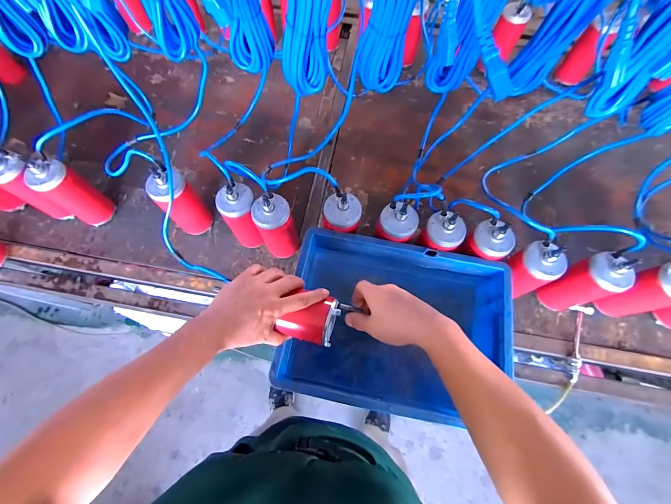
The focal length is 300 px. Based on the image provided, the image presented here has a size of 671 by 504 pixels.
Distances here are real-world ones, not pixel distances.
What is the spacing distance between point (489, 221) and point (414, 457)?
1.132m

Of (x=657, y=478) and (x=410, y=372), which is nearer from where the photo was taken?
(x=410, y=372)

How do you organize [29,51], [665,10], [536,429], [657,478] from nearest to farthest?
[536,429], [665,10], [29,51], [657,478]

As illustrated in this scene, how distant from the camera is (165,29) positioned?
47.7 centimetres

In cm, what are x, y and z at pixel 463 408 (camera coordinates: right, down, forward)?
(14.7, 18.0, 34.3)

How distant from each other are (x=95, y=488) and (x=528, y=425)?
448 mm

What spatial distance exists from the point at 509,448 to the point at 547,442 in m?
0.035

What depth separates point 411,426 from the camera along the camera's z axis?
126.9 cm

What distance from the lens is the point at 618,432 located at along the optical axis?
4.045 feet

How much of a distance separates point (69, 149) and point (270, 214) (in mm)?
659

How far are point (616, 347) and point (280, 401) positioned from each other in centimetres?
111.1

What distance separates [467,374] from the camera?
13.19 inches

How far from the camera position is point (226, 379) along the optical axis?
133.6cm

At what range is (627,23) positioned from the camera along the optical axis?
1.002 feet

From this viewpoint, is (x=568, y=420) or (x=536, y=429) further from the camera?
(x=568, y=420)

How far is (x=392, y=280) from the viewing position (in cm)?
65.0

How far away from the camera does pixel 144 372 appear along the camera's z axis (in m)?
0.349

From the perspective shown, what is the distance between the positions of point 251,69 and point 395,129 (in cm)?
47.4

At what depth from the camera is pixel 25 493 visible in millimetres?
274

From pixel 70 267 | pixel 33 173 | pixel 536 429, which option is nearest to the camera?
pixel 536 429

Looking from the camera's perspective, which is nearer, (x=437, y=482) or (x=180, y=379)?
(x=180, y=379)

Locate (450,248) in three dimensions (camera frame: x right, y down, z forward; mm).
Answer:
(220, -6, 573)

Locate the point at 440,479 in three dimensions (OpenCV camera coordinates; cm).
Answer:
(42.5, 92.1, 120.6)
